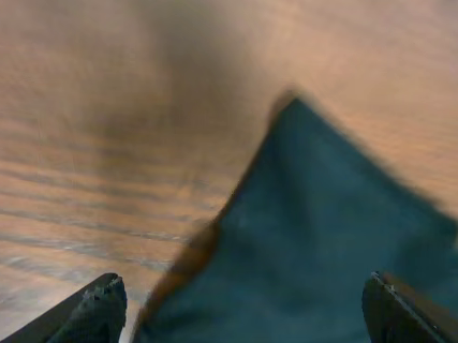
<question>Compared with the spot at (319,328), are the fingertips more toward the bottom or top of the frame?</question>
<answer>top</answer>
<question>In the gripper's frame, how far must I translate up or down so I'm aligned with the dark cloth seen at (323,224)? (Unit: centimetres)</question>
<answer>down: 5.8 cm</answer>
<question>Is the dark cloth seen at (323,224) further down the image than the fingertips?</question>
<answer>no</answer>
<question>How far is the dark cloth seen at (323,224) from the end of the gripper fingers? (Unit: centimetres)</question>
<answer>approximately 13.7 cm</answer>
